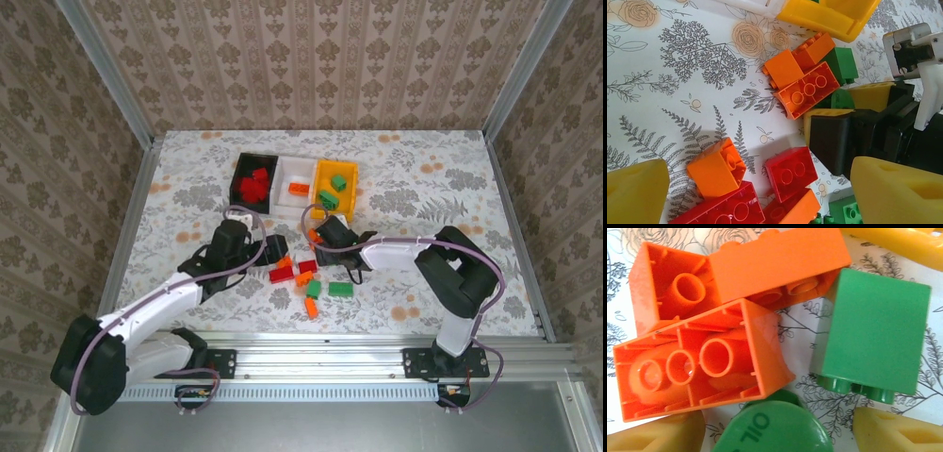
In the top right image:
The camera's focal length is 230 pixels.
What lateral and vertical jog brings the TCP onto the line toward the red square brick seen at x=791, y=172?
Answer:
Approximately 2.9 centimetres to the right and 8.7 centimetres down.
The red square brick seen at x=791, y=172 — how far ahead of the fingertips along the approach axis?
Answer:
Looks like 7.9 centimetres.
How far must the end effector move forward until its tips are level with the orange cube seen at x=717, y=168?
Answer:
The orange cube seen at x=717, y=168 is 5.4 centimetres ahead.
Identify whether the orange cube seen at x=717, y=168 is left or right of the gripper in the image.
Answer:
left
